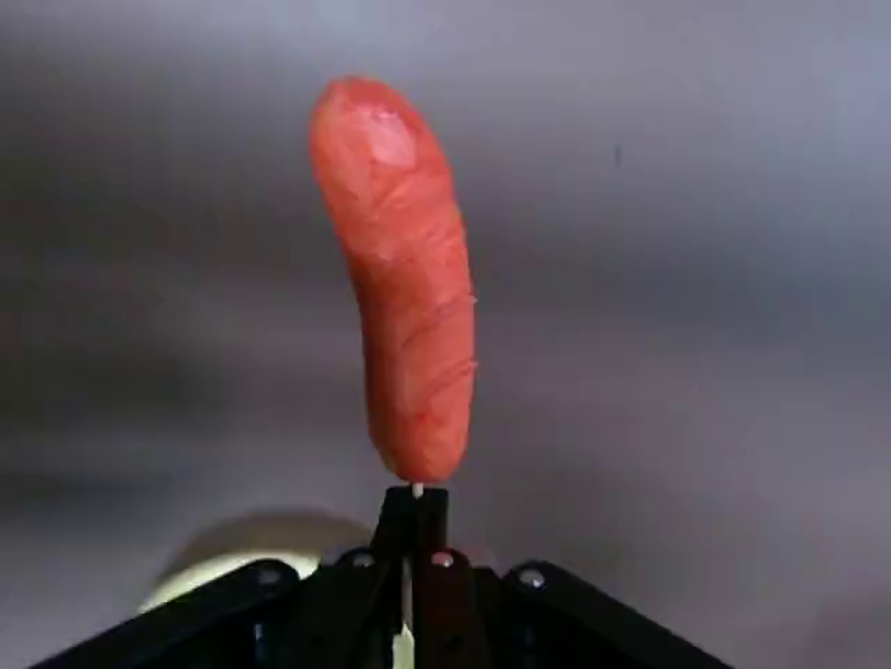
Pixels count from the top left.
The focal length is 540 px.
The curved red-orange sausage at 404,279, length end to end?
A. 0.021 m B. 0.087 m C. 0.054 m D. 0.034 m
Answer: B. 0.087 m
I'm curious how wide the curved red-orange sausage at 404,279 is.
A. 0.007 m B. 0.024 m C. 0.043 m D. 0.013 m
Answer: B. 0.024 m
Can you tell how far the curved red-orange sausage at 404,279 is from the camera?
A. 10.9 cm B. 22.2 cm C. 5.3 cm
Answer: A. 10.9 cm
